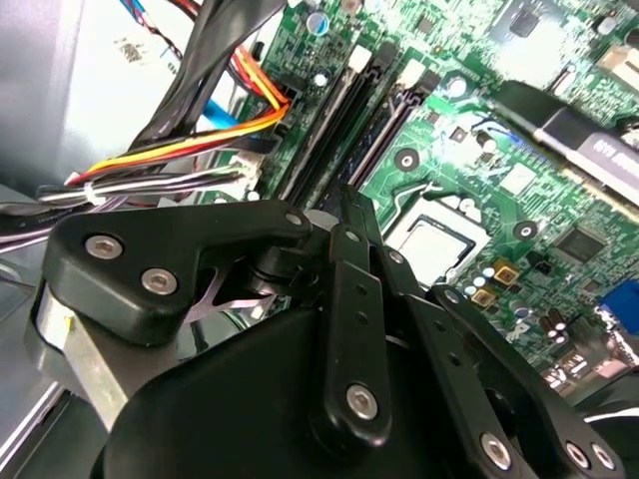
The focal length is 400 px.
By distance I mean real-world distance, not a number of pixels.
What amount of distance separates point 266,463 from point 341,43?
159 millimetres

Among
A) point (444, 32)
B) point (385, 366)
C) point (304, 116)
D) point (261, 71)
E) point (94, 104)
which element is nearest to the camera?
point (385, 366)

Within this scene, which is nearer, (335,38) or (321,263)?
(321,263)

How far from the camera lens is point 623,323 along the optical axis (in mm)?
207

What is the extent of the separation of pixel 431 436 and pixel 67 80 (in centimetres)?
23.0

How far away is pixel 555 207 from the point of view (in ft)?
0.646

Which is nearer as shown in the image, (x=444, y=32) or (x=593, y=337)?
(x=444, y=32)

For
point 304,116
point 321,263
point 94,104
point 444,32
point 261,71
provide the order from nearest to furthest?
point 321,263, point 261,71, point 444,32, point 304,116, point 94,104

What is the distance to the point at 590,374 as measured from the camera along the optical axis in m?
0.233

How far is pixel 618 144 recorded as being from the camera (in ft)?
0.365

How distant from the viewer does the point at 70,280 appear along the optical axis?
0.067m

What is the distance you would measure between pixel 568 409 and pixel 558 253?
0.142m

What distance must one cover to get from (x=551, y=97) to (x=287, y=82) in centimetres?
9.3

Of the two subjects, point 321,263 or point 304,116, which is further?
point 304,116

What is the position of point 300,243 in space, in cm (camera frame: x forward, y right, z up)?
(11.4, -0.5, -0.2)

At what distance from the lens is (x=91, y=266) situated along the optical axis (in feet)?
0.220

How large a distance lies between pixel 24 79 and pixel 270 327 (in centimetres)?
21.5

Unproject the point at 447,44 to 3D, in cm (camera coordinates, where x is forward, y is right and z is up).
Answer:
(16.3, 5.4, 8.0)

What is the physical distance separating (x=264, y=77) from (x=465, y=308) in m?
0.103

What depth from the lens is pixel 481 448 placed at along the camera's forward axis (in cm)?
6.4

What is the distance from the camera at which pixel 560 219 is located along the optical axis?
0.657 ft

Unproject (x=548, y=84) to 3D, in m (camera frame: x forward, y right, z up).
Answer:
(0.168, 0.099, 0.065)

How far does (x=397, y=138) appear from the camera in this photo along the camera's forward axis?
18.6cm
